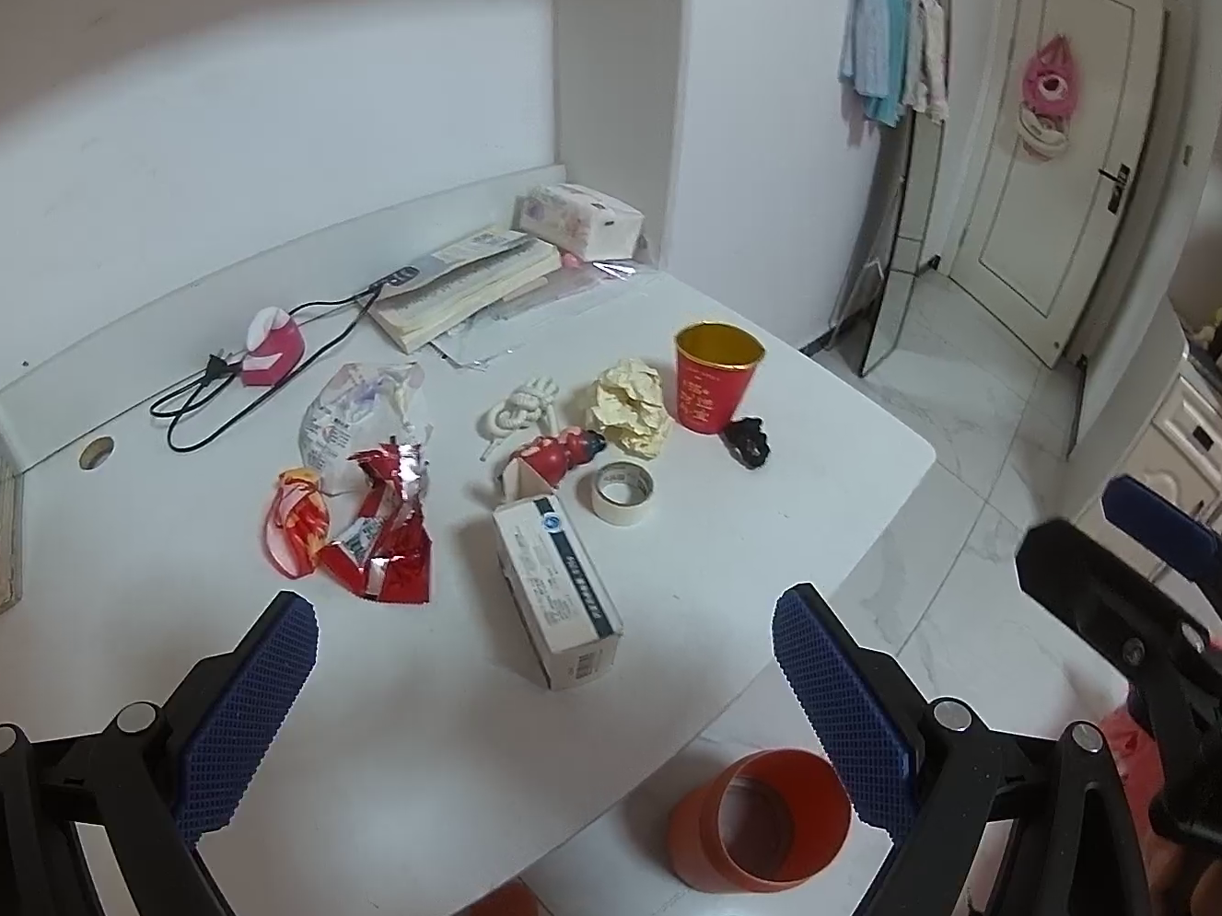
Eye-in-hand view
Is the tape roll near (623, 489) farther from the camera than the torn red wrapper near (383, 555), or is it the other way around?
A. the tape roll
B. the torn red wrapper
A
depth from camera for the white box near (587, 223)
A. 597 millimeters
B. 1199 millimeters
A
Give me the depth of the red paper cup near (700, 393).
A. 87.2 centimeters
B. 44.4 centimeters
B
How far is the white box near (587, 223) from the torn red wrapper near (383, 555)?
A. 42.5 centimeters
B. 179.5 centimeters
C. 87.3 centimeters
A
